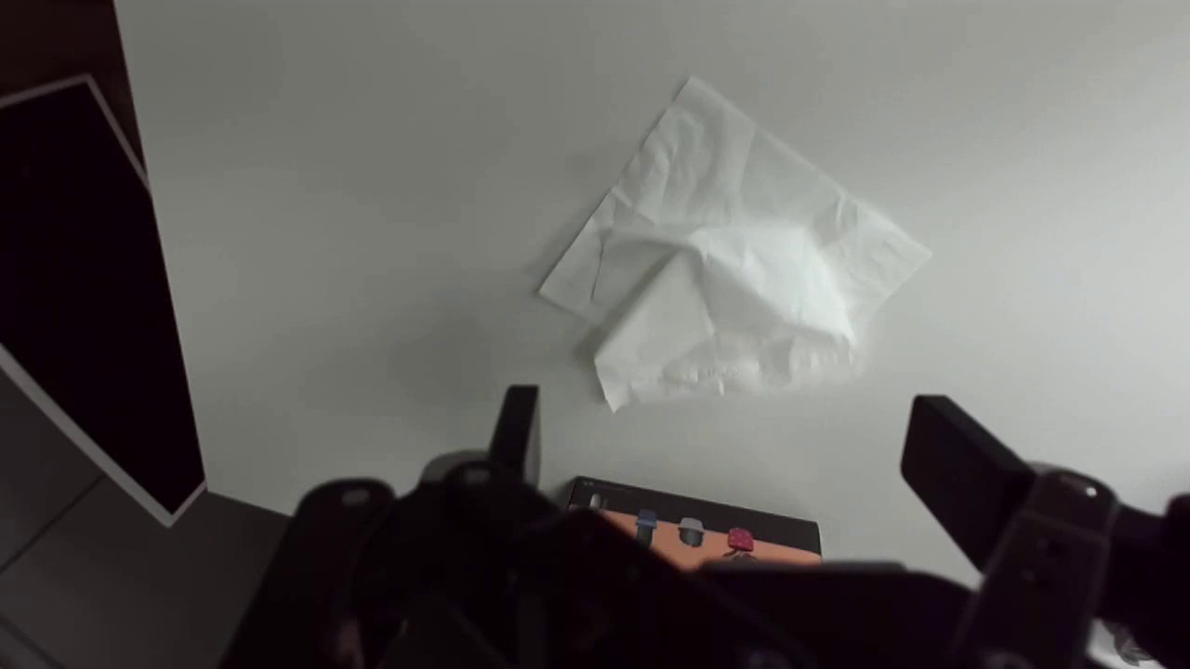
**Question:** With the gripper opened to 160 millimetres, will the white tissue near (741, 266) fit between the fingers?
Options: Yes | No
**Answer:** No

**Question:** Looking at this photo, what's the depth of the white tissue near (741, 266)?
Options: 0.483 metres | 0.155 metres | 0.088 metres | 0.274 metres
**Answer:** 0.483 metres

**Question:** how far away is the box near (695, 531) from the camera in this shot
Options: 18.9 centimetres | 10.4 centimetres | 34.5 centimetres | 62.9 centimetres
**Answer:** 62.9 centimetres

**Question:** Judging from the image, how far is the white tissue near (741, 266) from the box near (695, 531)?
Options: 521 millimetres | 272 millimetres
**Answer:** 272 millimetres

